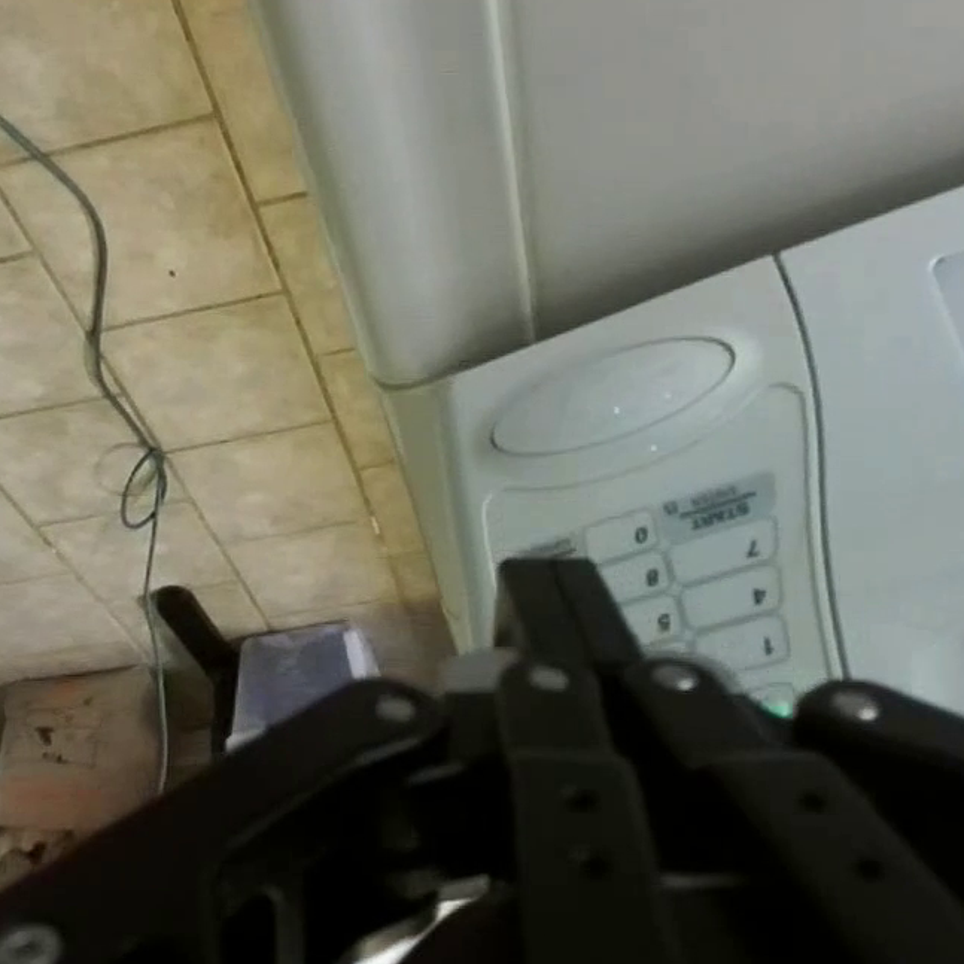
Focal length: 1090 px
The distance between the lens and the keypad is 9.8 in.
A ruler laid along the large oval button would read about 2.5 in.
The large oval button sits 11.0 in from the camera.
The START key has a depth from the camera of 10.1 in.
